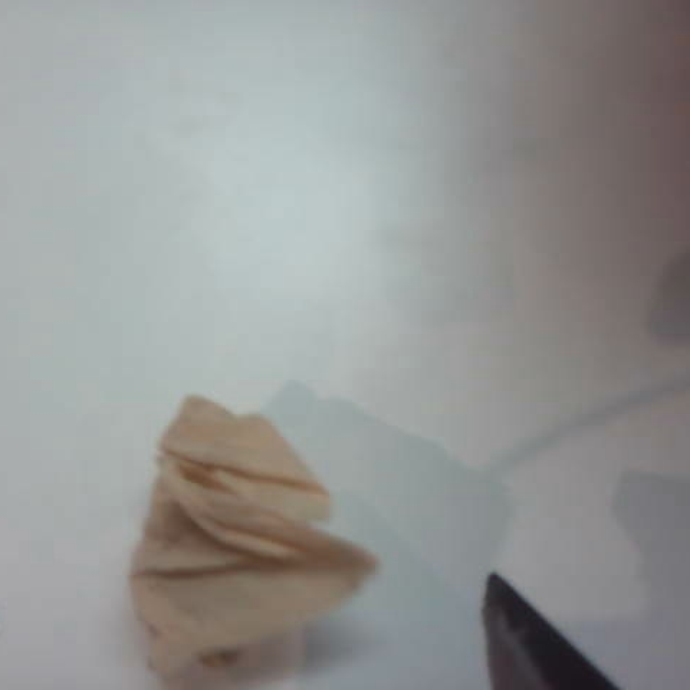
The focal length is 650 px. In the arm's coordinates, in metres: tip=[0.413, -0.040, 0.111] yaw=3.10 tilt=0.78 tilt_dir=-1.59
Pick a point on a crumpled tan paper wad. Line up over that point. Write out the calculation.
Crumpled tan paper wad: pixel (242, 552)
Where the gripper would land: (250, 588)
Offset right in the picture ≈ -0.001 m
Offset up in the picture ≈ 0.006 m
Picture right, in the arm's axes = (cos(yaw), sin(yaw)) = (cos(3.10), sin(3.10)) = (-0.999, 0.042)
Picture up, in the arm's axes = (-sin(yaw), cos(yaw)) = (-0.042, -0.999)
Move = offset right × picture right + offset up × picture up = -0.001 × (-0.999, 0.042) + 0.006 × (-0.042, -0.999) = (0.001, -0.006) m
Goal = tip + move = (0.413, -0.040) + (0.001, -0.006) = (0.414, -0.046) m
Length of the move = √(0.001² + (-0.006)²) = 0.006 m
Lined up to begin with (within 0.02 m)? 0.006 < 0.02, so yes
